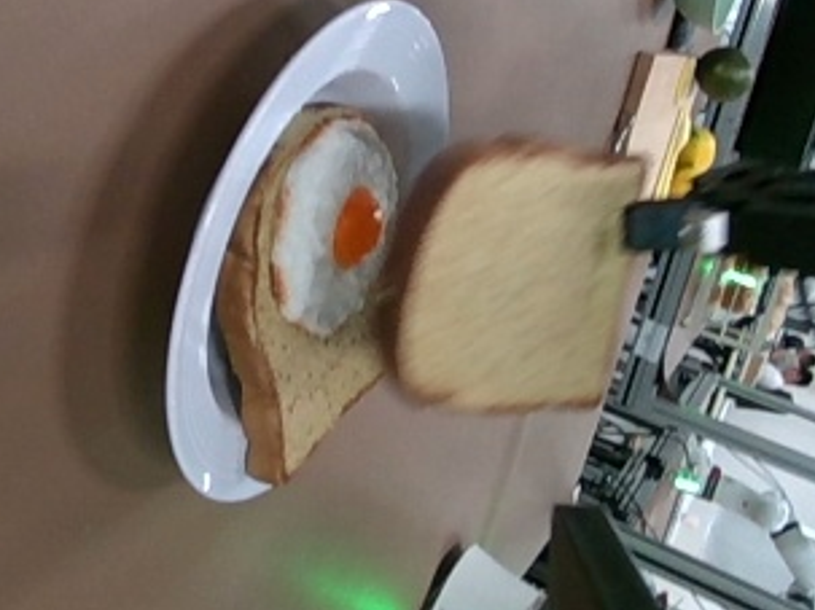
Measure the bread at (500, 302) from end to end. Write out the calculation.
Physical size ≈ 13.6 cm
Edge pixels: (483, 410), (528, 140)
Size in pixels = √((528 - 483)² + (410 - 140)²) = 274 px
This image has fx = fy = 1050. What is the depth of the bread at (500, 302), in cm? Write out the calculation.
Distance from the camera = focal length × physical size / size in pixels = 1050 × 13.6 / 274 = 52.1 cm
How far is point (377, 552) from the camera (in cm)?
75.2
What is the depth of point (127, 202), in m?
0.359
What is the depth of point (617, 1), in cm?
87.6
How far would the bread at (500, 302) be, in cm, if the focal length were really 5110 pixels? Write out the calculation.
Distance from the camera = focal length × physical size / size in pixels = 5110 × 13.6 / 274 = 253.6 cm
